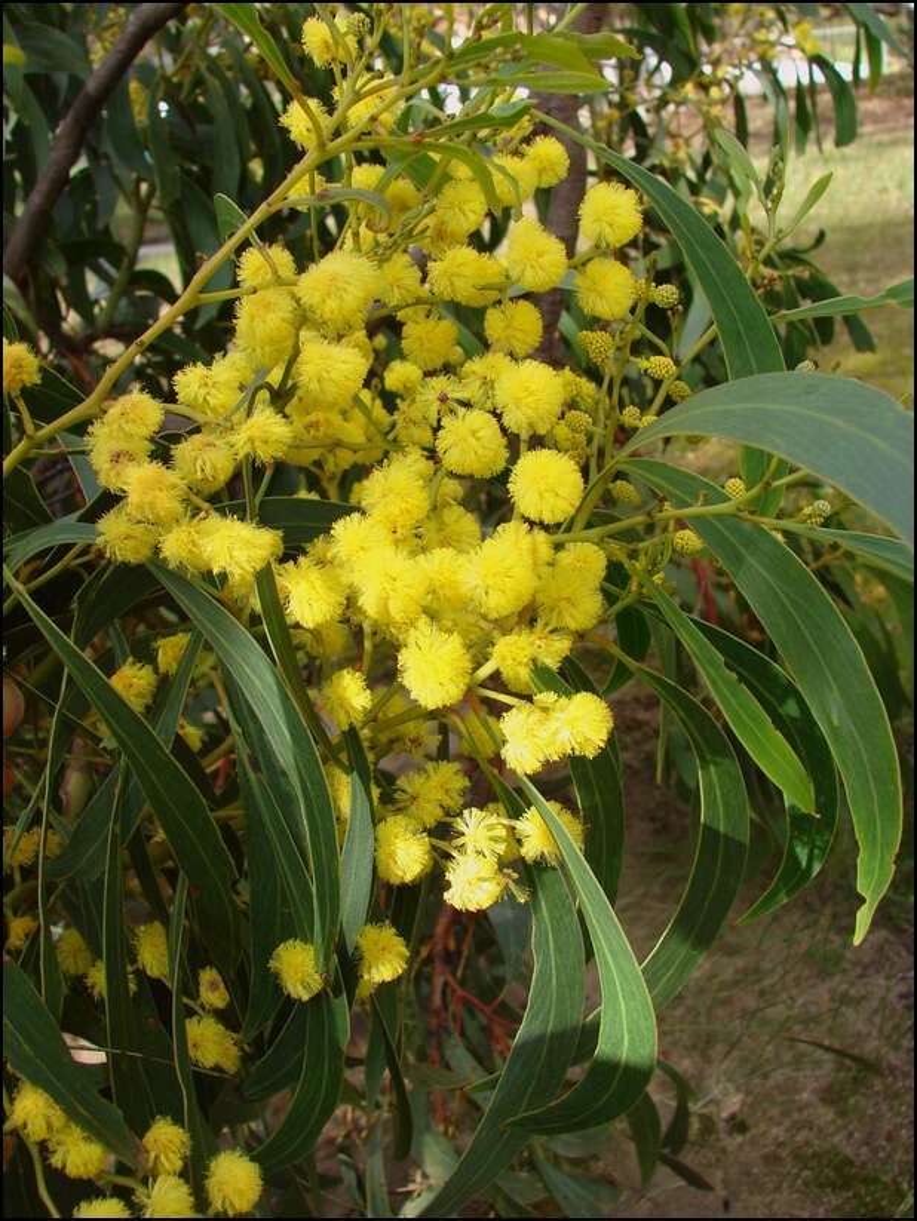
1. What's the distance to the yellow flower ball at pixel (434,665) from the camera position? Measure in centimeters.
29.8 cm
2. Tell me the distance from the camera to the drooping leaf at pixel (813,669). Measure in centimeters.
30.1 cm
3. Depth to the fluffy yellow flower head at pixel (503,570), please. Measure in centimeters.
29.6 cm
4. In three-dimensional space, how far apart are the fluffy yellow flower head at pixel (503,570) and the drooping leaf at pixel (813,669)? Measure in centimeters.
5.1 cm
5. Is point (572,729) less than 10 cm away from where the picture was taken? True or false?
false
